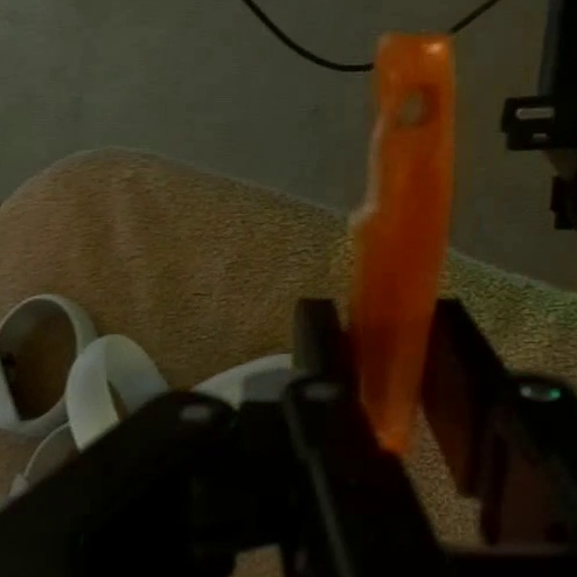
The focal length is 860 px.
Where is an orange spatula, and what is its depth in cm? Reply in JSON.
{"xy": [403, 216], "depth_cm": 14.9}
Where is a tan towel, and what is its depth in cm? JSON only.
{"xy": [185, 251], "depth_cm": 54.5}
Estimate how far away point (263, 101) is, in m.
1.559
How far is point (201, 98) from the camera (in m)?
1.643
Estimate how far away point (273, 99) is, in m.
1.546
